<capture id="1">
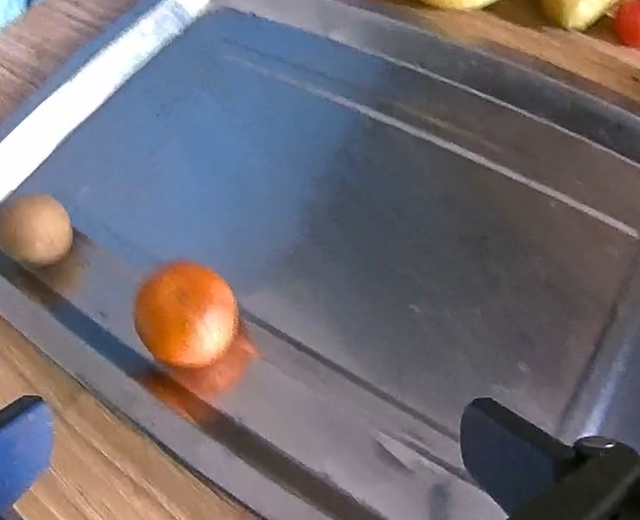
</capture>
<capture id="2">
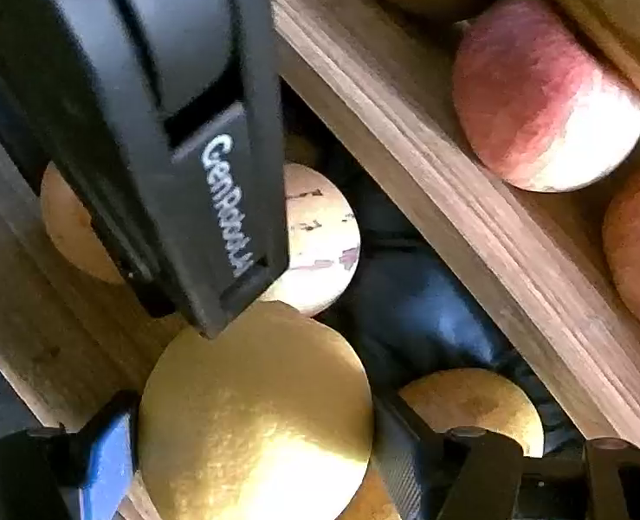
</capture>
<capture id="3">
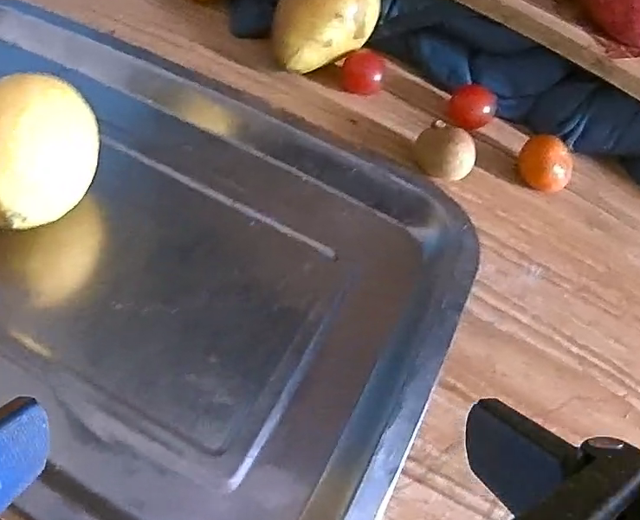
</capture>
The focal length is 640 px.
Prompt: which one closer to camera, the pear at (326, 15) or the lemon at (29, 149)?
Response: lemon

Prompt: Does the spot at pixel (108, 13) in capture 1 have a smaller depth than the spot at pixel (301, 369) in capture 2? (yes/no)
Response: no

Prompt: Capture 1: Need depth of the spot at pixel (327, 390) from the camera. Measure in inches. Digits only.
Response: 8.1

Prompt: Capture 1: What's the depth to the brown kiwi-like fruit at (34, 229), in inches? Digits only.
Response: 8.8

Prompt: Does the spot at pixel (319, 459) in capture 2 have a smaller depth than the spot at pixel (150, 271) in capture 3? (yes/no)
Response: yes

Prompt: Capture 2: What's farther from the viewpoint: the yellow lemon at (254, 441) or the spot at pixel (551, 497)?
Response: yellow lemon at (254, 441)

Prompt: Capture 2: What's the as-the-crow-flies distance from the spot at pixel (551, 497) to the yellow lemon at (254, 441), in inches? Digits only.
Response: 2.2

